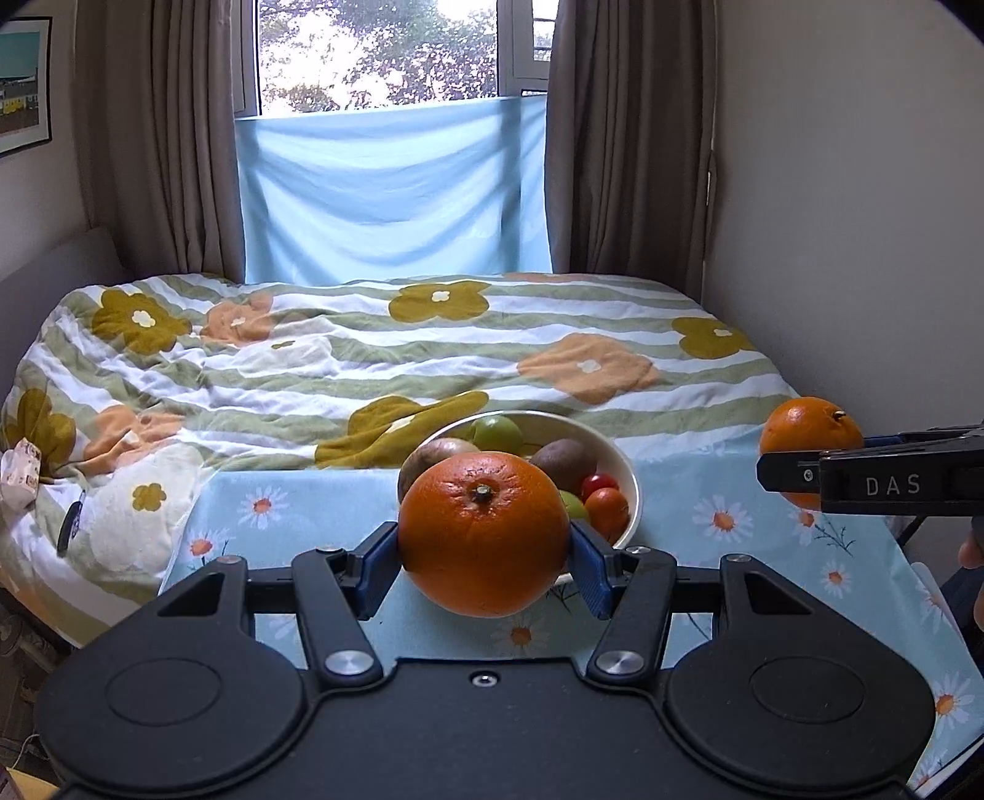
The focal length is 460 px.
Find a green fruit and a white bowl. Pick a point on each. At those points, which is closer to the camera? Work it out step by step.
Green fruit: at (500, 434), depth ≈ 39.7 cm
White bowl: at (541, 429), depth ≈ 44.2 cm
Depths: 39.7 < 44.2
Closer to the camera: green fruit
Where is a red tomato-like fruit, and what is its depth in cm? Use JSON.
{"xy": [596, 482], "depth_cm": 36.7}
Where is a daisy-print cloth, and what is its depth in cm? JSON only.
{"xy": [708, 506], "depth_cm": 38.4}
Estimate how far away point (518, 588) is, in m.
0.124
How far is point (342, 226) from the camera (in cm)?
146.5
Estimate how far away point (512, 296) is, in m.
1.177
